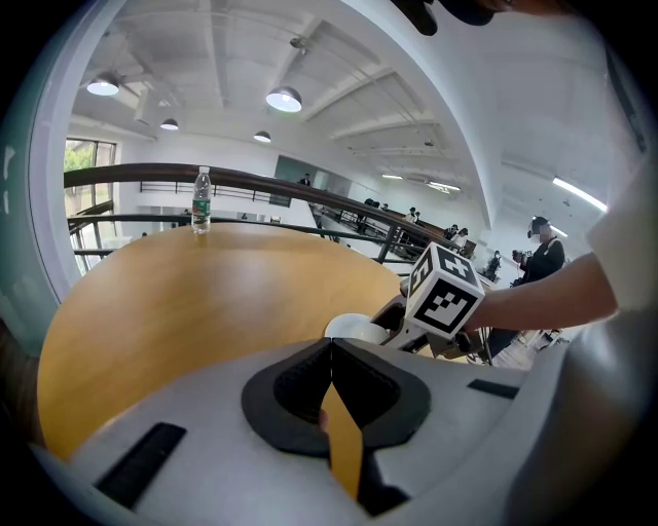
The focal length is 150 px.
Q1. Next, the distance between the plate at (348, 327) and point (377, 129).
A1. That's roughly 566 centimeters.

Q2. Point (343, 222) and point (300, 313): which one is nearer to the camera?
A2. Point (300, 313) sits closer.

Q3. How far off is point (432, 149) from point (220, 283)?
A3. 559 centimeters or so.

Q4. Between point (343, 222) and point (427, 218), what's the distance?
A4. 328 centimeters or so.

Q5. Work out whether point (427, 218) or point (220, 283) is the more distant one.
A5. Farther: point (427, 218)

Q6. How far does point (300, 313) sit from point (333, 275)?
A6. approx 21 centimeters

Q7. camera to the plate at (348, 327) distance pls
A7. I'd estimate 29 centimeters.

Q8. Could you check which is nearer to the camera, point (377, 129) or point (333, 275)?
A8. Point (333, 275), by the look of it.

